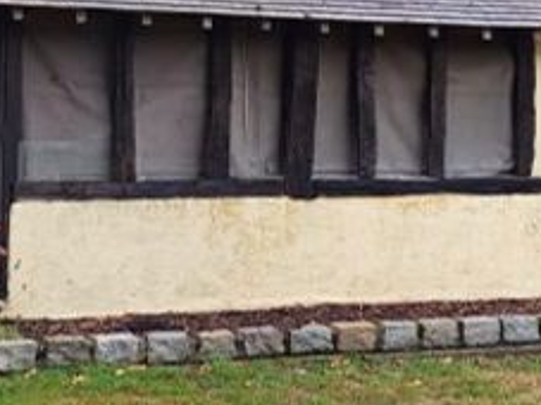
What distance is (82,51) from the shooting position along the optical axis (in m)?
10.0

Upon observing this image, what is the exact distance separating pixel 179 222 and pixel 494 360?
2.48 m

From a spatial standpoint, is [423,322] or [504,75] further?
[504,75]

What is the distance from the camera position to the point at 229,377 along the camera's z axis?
8.66m

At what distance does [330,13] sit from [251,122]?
1.05 metres

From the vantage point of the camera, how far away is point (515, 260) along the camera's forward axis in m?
11.5

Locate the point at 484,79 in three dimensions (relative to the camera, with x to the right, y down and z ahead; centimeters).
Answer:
(175, -100, 1151)

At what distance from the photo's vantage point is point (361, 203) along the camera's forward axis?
36.0ft

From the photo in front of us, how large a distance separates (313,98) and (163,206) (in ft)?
4.66

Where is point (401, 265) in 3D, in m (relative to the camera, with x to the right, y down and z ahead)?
(1.02, 0.49, 11.12)

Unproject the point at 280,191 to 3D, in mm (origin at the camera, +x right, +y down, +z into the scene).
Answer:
(73, -83, 10693)

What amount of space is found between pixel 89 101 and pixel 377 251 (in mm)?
2551

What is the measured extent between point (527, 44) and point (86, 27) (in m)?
3.72

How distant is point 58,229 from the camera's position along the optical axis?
9.97m

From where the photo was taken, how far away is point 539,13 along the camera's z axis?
1108 centimetres

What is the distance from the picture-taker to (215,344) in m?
9.24

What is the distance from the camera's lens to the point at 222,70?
10.4m

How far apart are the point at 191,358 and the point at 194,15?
2.41m

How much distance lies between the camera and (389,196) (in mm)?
11058
